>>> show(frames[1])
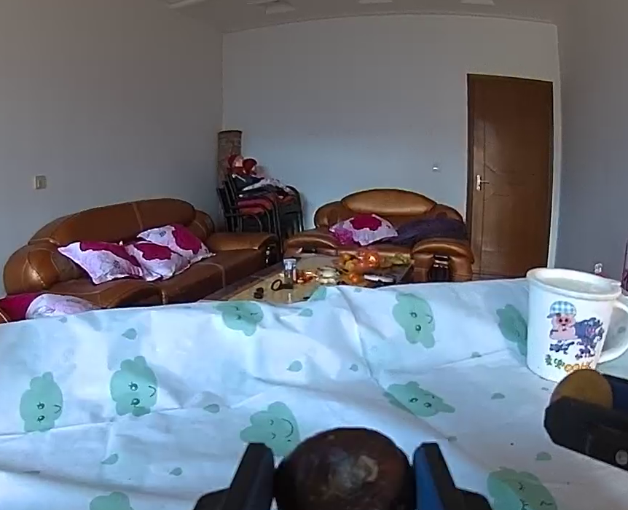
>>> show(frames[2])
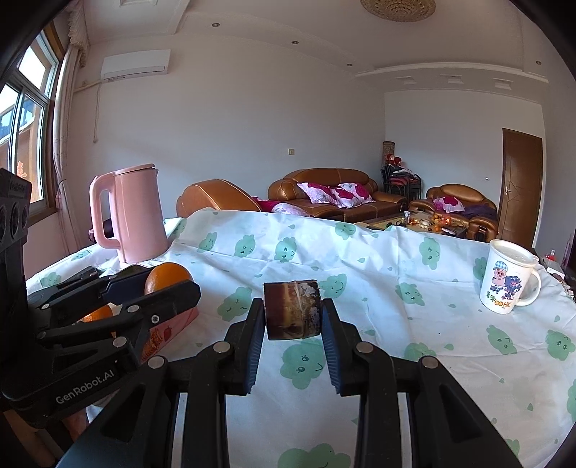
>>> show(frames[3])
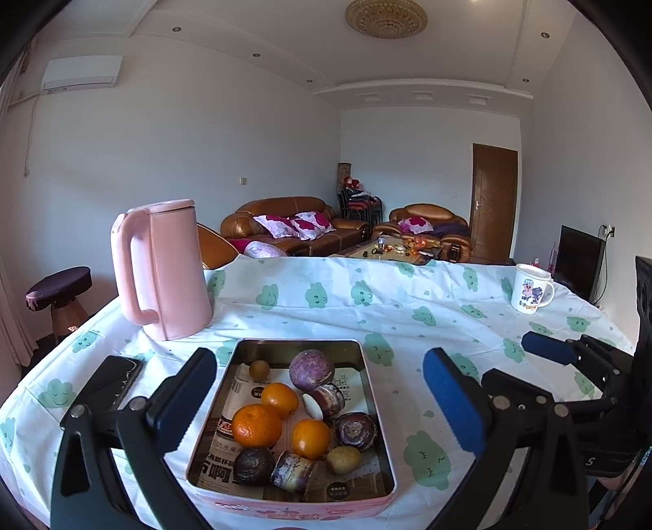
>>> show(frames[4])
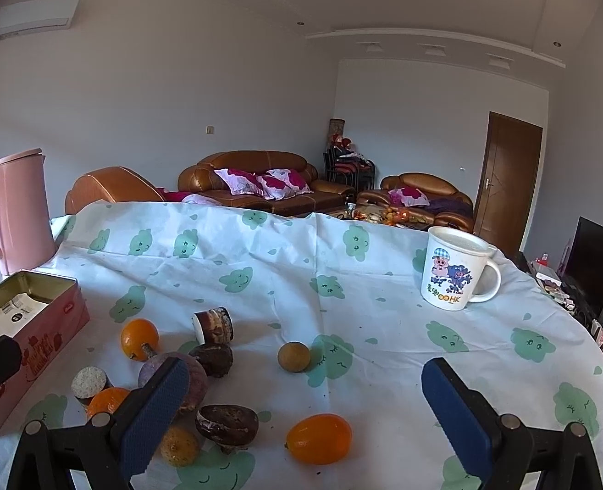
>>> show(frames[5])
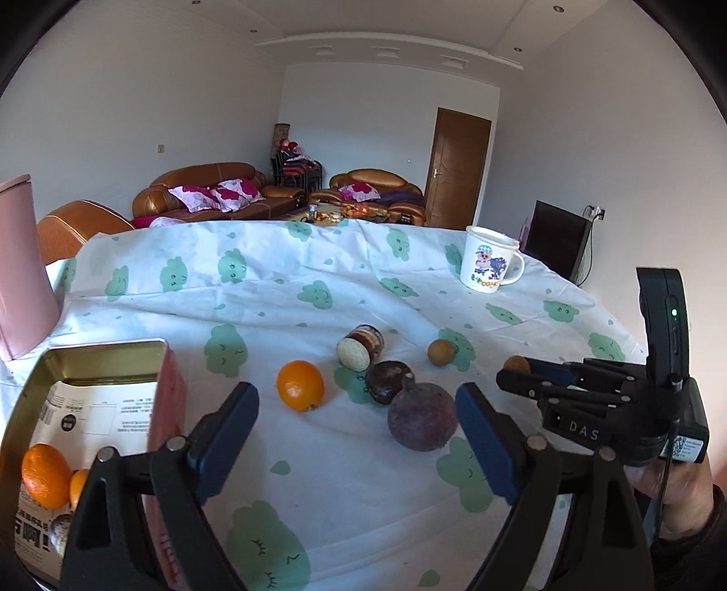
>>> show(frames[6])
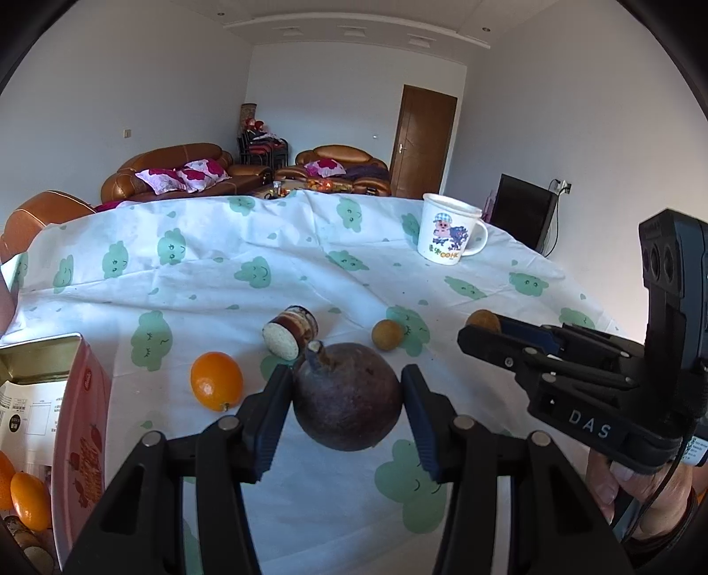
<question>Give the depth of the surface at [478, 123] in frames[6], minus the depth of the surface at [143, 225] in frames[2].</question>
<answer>2.24m</answer>
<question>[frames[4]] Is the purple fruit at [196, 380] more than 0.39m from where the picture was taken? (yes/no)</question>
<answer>No</answer>
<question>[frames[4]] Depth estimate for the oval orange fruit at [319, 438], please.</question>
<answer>Approx. 0.14m</answer>
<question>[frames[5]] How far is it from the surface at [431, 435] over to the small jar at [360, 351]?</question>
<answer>Approx. 0.10m</answer>
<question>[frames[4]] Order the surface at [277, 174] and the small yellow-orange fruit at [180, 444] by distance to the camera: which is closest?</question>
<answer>The small yellow-orange fruit at [180, 444]</answer>
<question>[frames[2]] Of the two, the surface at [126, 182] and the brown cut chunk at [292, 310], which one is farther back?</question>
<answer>The surface at [126, 182]</answer>
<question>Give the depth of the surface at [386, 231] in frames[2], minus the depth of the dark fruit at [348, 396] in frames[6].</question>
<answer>0.31m</answer>
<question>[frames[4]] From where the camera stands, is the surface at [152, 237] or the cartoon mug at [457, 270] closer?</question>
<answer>The cartoon mug at [457, 270]</answer>
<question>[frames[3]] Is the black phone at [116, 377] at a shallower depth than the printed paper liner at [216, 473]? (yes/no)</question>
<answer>No</answer>
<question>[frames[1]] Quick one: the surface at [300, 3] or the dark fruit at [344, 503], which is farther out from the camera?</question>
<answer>The surface at [300, 3]</answer>
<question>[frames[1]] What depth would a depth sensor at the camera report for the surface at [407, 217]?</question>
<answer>Approx. 3.92m</answer>
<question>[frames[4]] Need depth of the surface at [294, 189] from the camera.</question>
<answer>Approx. 3.10m</answer>
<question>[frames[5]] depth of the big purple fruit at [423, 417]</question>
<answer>Approx. 0.16m</answer>
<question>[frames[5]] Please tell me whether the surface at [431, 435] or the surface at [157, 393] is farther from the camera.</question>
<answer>The surface at [431, 435]</answer>
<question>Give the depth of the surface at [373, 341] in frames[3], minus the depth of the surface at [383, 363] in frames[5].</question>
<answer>0.14m</answer>
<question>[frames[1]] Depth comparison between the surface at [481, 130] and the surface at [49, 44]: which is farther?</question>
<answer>The surface at [481, 130]</answer>
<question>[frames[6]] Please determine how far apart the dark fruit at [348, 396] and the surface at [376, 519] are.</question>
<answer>Approx. 0.09m</answer>
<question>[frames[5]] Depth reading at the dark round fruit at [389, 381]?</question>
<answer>Approx. 0.21m</answer>
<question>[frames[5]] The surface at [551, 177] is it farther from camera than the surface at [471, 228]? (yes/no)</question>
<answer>Yes</answer>
